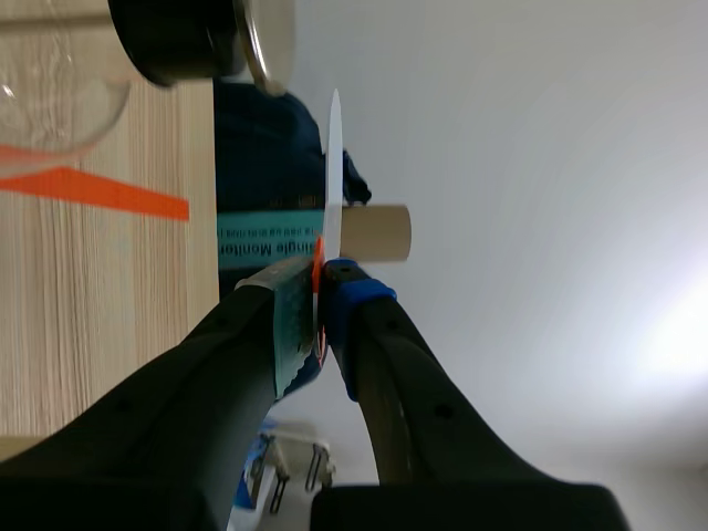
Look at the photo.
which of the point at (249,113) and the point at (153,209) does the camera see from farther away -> the point at (249,113)
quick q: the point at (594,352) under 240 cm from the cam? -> yep
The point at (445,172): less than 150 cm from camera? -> yep
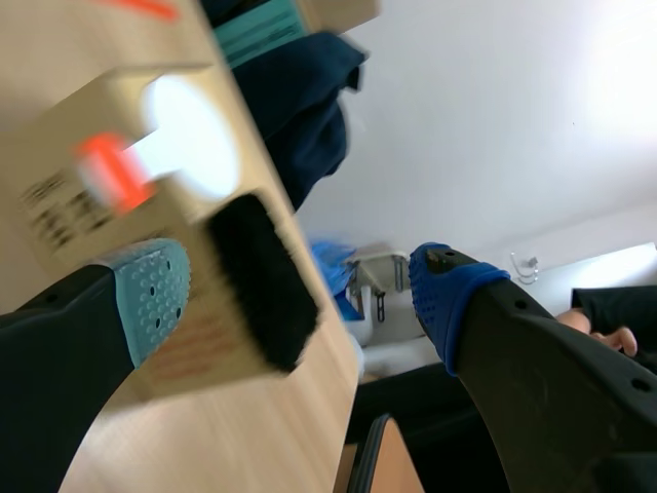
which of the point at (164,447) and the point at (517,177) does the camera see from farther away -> the point at (517,177)
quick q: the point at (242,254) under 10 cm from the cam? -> nope
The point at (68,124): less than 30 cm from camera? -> yep
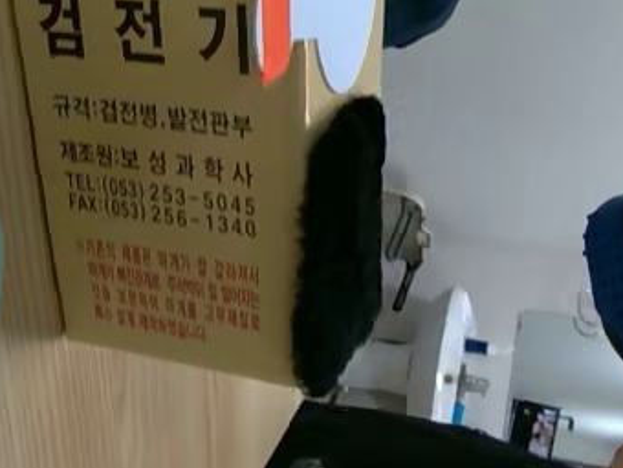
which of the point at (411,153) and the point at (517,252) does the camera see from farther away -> the point at (517,252)
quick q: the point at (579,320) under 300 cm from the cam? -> yep
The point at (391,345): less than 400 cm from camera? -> yep
